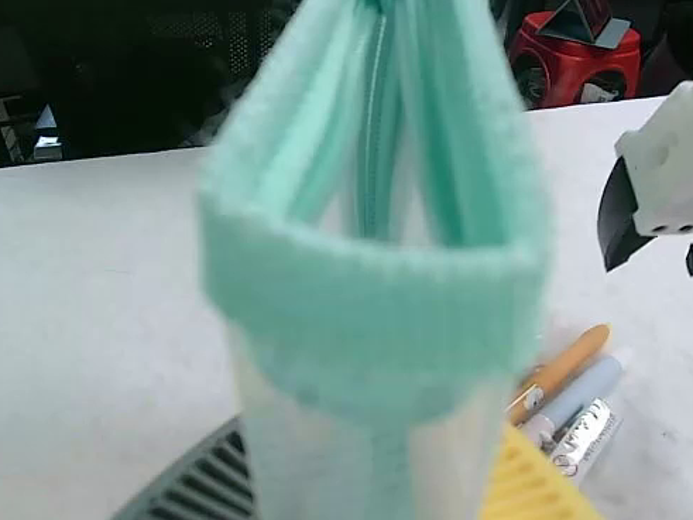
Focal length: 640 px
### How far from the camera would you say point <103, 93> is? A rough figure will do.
About 60 centimetres.

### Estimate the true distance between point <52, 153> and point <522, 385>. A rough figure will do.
About 56 centimetres.

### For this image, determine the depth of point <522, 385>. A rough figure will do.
About 31 centimetres.

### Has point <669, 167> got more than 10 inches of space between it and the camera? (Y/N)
N.

